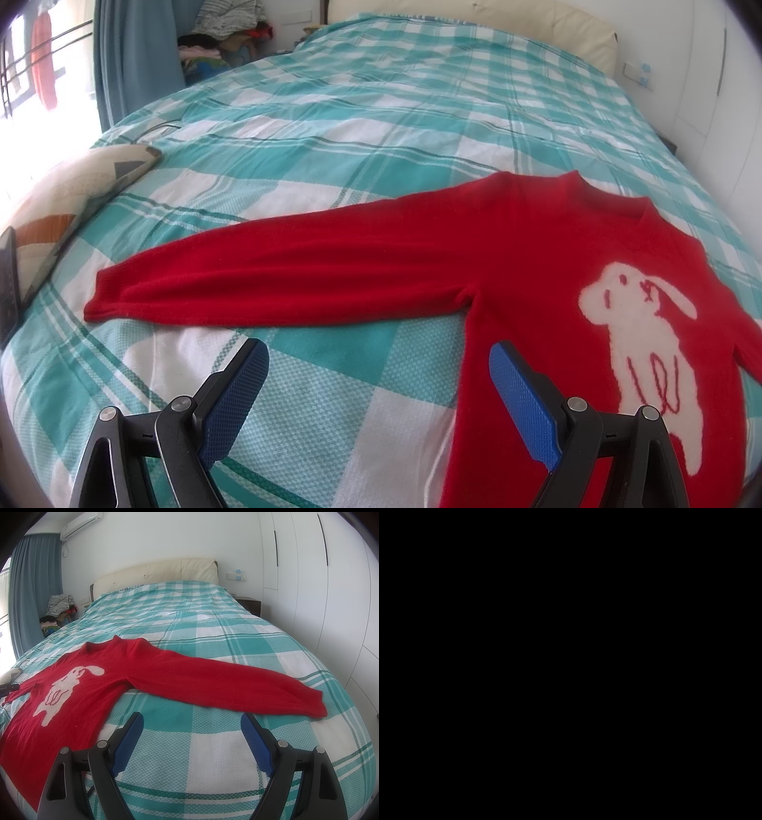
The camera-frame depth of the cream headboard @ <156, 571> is 50.2 inches.
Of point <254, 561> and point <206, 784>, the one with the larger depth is point <254, 561>.
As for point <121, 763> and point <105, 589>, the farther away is point <105, 589>.
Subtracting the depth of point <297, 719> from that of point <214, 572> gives 44.9 inches.
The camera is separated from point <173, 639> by 14.7 inches.
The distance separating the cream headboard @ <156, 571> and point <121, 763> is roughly 68.1 inches.
